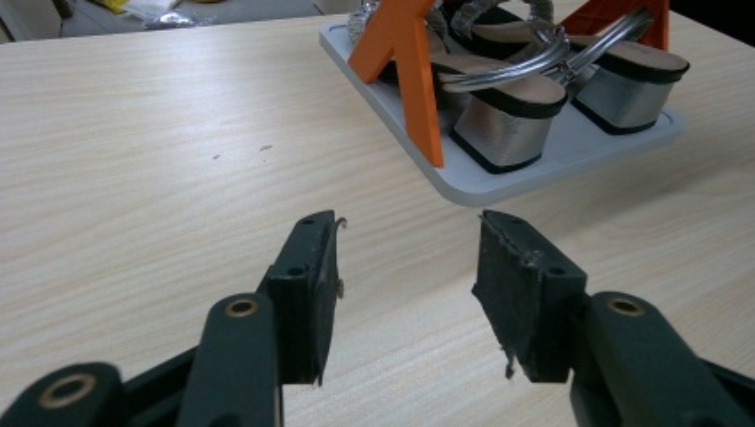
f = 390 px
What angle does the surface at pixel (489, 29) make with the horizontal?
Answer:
roughly 5°
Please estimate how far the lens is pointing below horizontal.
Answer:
roughly 49°
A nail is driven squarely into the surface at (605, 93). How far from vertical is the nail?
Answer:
roughly 87°
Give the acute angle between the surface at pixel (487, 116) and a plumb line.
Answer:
roughly 1°
